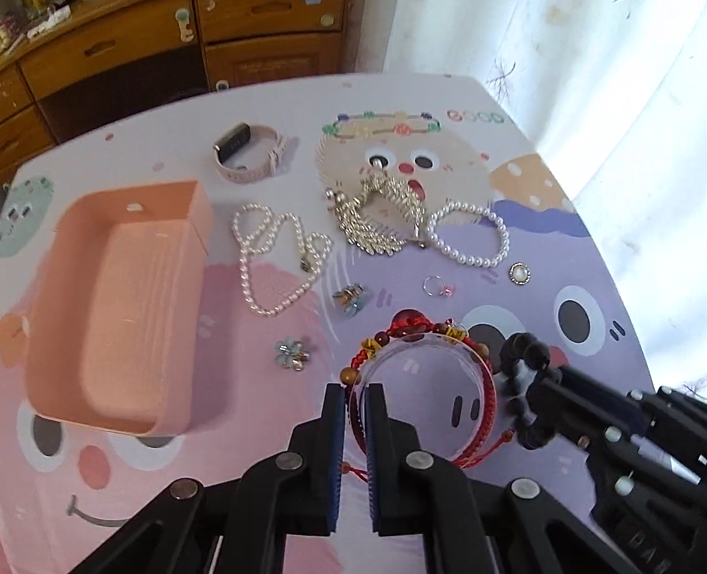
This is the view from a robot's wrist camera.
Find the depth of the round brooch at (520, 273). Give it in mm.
Somewhere near 279 millimeters.
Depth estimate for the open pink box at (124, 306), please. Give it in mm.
227 millimeters.
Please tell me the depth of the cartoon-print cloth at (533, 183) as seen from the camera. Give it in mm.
It's 334 millimeters away.
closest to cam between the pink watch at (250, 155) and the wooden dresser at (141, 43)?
That's the pink watch.
